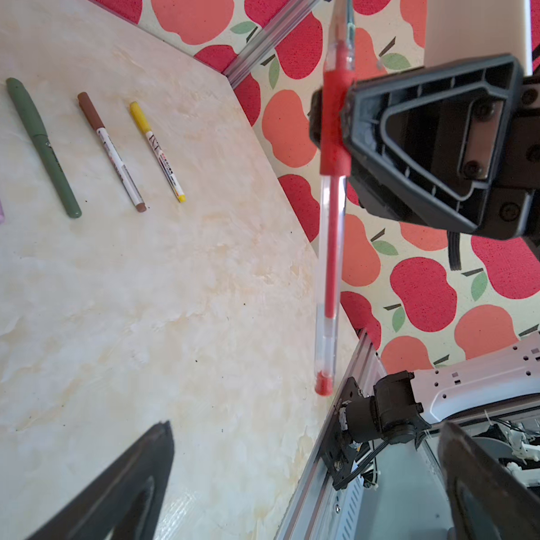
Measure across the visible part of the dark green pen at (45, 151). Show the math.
Actual size ≈ 14.0 cm
Endpoints: (11, 78), (76, 217)
Apparent size = √((76 - 11)² + (217 - 78)²) = 153 px
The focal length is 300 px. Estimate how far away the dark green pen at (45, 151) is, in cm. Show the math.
Depth = focal length × actual size / apparent size = 300 × 14.0 / 153 = 27.5 cm
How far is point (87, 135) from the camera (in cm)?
34.9
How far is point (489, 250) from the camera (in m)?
0.687
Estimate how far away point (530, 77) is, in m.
0.128
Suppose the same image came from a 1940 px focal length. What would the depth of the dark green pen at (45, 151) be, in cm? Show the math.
Depth = focal length × actual size / apparent size = 1940 × 14.0 / 153 = 177.5 cm
